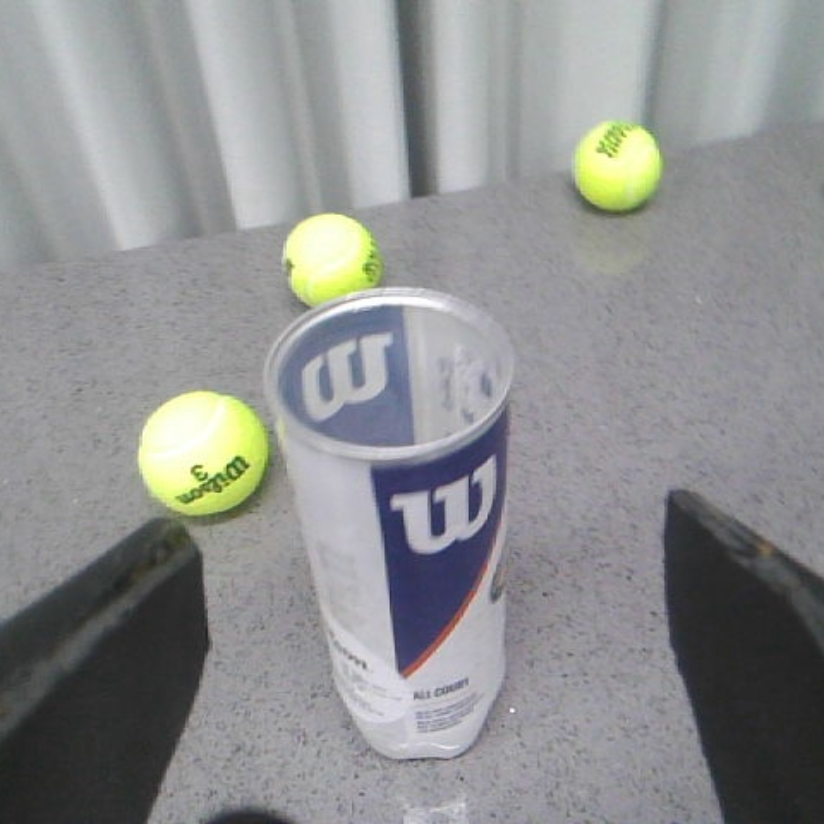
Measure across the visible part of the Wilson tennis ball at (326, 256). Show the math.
True size ≈ 6.4 cm
Edges: (284, 270), (374, 241)
Size in the image = √((374 − 284)² + (270 − 241)²) = 95 px
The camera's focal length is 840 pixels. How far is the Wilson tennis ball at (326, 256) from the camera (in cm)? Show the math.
Depth = focal length × true size / size in the image = 840 × 6.4 / 95 = 56.6 cm
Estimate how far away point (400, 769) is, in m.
0.368
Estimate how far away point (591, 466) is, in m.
0.486
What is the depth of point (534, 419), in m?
0.515
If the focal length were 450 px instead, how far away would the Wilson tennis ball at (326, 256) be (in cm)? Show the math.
Depth = focal length × true size / size in the image = 450 × 6.4 / 95 = 30.3 cm
